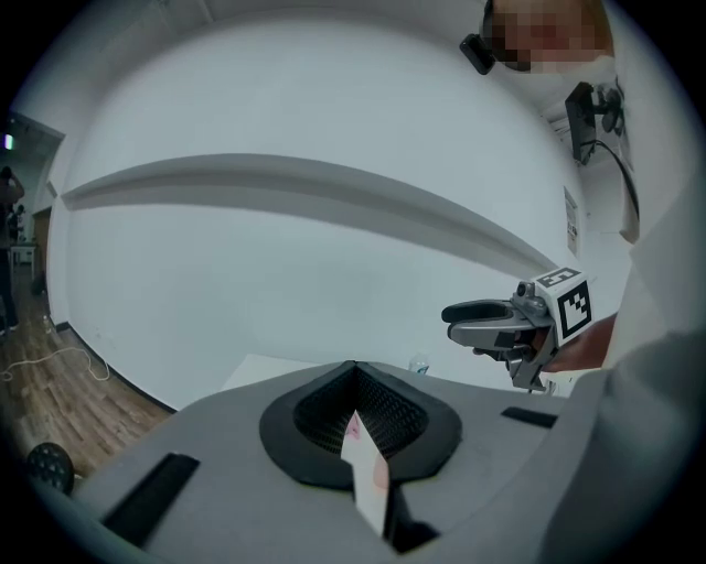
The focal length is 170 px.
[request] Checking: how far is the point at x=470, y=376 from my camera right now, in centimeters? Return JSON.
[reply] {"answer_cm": 82.3}
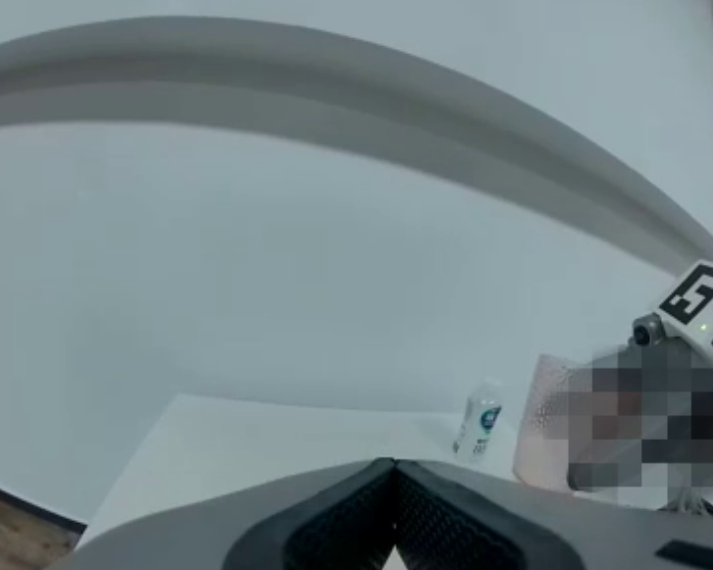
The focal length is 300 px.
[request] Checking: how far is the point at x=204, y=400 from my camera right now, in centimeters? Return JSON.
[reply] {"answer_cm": 60.2}
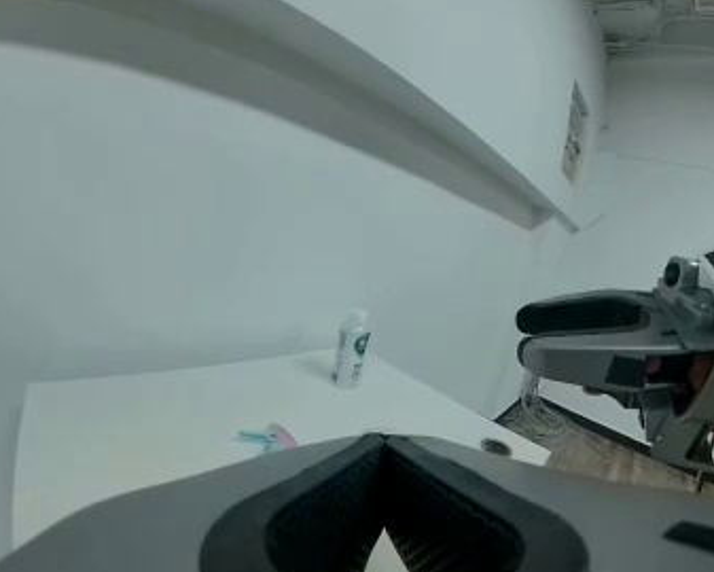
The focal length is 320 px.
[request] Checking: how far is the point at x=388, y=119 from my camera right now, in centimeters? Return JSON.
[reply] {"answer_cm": 86.4}
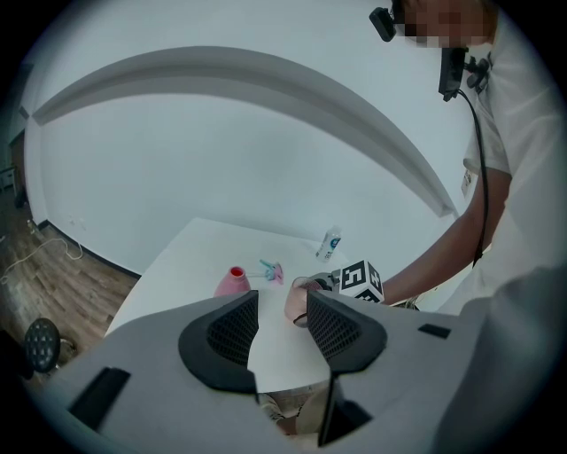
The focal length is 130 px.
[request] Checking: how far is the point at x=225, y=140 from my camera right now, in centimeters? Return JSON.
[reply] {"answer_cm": 51.1}
